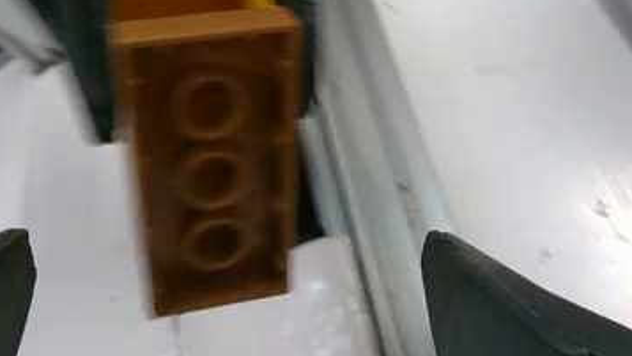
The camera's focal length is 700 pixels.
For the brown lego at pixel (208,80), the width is 1.2 in.
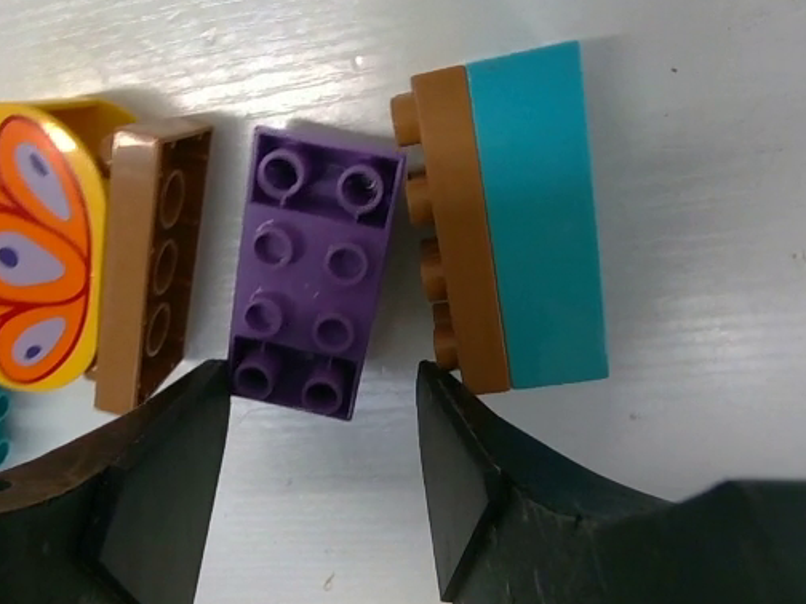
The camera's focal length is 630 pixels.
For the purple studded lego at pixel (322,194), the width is 1.2 in.
